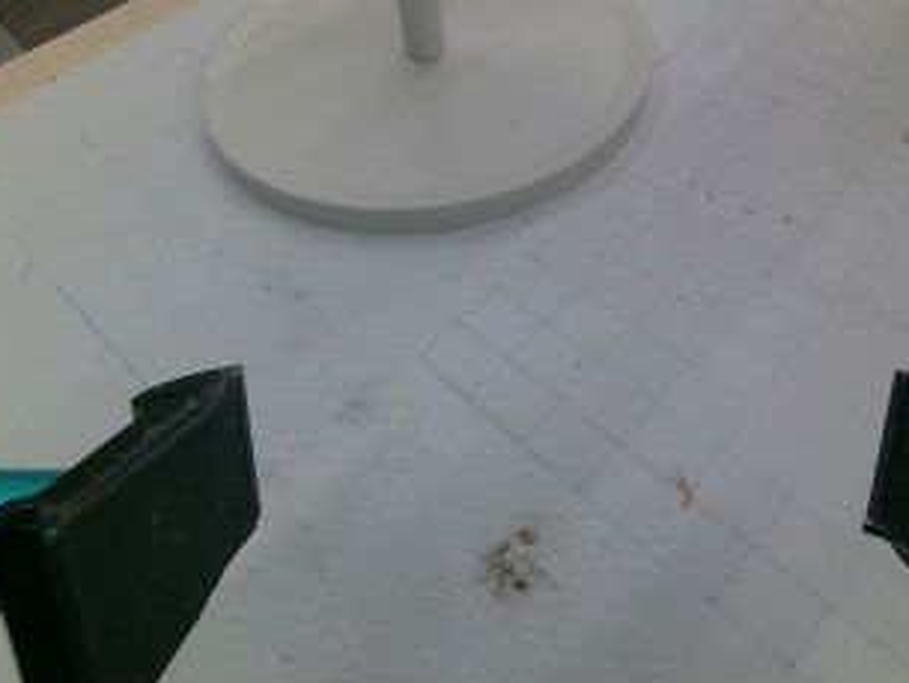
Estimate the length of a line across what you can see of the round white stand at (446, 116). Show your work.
True size ≈ 19.4 cm
Endpoints: (204, 116), (639, 116)
Size in pixels = 639 − 204 = 435 px
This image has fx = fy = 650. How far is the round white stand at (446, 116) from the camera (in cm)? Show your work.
Distance = focal length × true size / size in pixels = 650 × 19.4 / 435 = 29.0 cm
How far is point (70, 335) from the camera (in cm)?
24.4
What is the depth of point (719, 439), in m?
0.205
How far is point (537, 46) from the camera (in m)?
0.302
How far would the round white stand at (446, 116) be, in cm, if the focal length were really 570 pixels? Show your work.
Distance = focal length × true size / size in pixels = 570 × 19.4 / 435 = 25.4 cm
